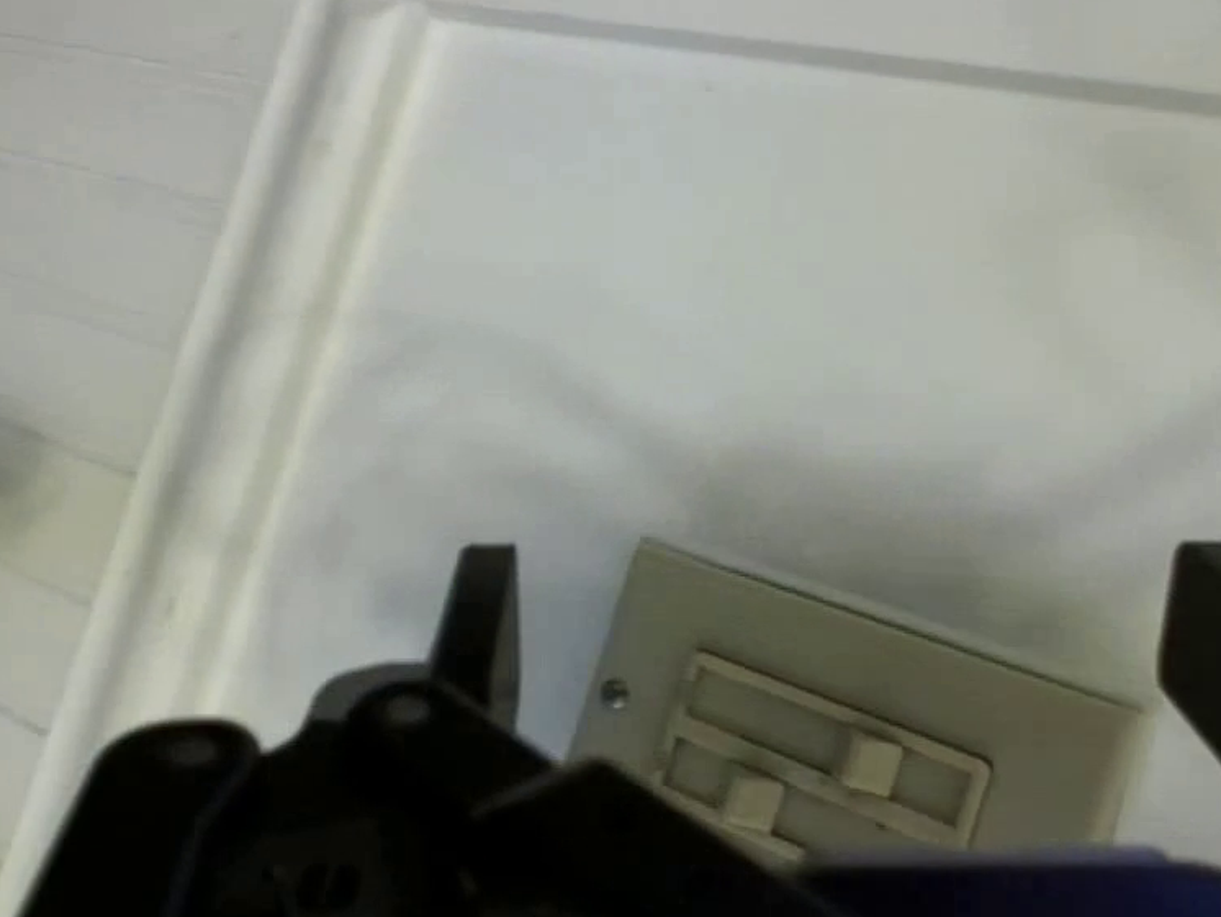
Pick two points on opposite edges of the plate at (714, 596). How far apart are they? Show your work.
Actual size: about 11.2 cm
Opposite edges: (598, 661), (1111, 831)
Size in the image = sqrt((1111 - 598)^2 + (831 - 661)^2) = 540 px
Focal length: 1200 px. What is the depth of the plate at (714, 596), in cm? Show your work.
Depth = focal length * actual size / size in the image = 1200 * 11.2 / 540 = 24.9 cm
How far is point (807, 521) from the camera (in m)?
0.30
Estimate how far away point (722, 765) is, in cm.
26.0
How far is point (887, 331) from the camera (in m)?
0.29
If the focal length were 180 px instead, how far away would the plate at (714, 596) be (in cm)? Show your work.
Depth = focal length * actual size / size in the image = 180 * 11.2 / 540 = 3.7 cm
